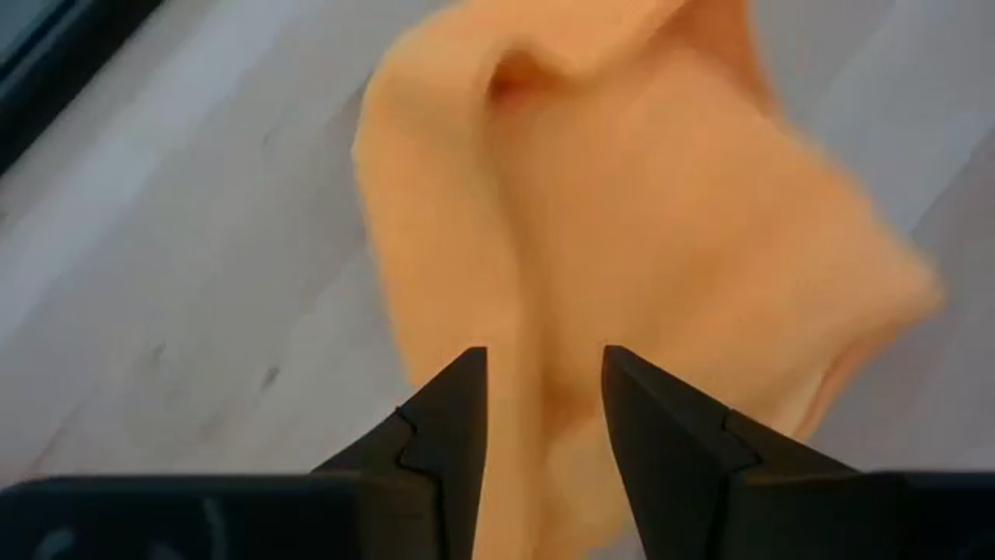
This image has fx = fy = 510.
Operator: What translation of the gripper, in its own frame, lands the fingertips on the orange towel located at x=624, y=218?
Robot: right by 2.4 centimetres / up by 2.5 centimetres / forward by 4.0 centimetres
